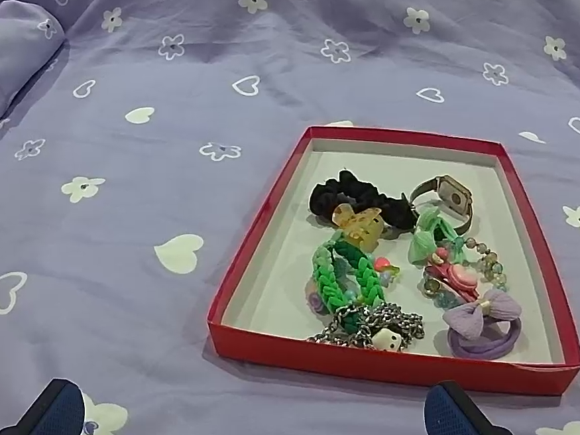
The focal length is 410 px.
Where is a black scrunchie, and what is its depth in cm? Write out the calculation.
Location: (352, 191)
Edges: (311, 192), (410, 205)
Apparent size = √((410 − 311)² + (205 − 192)²) = 100 px
Physical size ≈ 8.0 cm
Depth = focal length × physical size ÷ apparent size = 410 × 8.0 ÷ 100 = 32.8 cm
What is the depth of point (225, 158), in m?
0.393
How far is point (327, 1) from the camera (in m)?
0.487
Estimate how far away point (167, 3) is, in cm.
51.8
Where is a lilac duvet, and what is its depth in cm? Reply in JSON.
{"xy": [28, 101], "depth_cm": 52.9}
